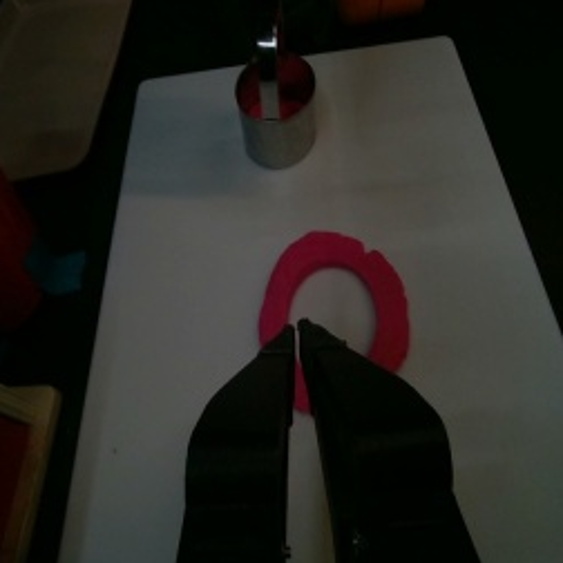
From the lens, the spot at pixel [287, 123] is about 28.4 cm away.
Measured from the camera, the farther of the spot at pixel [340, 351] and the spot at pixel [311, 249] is the spot at pixel [311, 249].
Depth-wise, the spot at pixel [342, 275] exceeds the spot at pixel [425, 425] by 18.9 cm.
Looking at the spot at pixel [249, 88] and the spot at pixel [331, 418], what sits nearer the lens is the spot at pixel [331, 418].
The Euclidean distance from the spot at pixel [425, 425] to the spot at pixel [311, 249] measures 19.8 cm.
